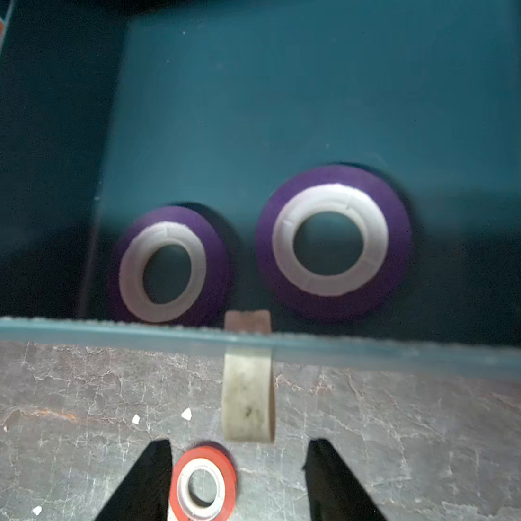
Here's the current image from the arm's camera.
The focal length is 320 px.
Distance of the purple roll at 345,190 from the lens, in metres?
0.117
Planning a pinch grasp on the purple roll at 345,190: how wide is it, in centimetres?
5.4
